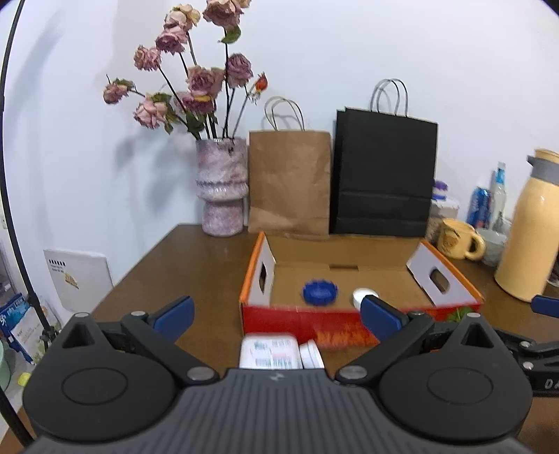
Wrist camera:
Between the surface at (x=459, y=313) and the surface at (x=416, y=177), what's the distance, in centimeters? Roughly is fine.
Best guess: 40 centimeters.

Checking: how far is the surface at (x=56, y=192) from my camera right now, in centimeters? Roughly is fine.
I'd estimate 73 centimeters.

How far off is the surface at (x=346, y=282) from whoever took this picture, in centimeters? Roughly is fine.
46 centimeters, roughly.

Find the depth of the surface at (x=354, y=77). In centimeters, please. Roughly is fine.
The depth is 59 centimeters.

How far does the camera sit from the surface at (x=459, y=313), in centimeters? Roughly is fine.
The camera is 27 centimeters from the surface at (x=459, y=313).

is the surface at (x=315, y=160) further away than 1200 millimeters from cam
no

